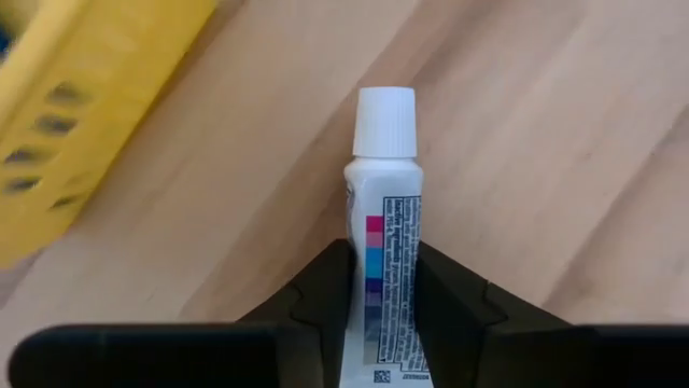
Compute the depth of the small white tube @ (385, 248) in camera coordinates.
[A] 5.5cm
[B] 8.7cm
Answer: B
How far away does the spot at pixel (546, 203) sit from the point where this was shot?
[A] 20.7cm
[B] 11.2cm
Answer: B
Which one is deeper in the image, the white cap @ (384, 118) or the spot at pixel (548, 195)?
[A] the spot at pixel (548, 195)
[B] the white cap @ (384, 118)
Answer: A
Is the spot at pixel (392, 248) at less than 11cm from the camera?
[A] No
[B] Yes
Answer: B
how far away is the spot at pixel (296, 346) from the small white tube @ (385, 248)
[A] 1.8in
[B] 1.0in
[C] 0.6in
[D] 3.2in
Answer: A
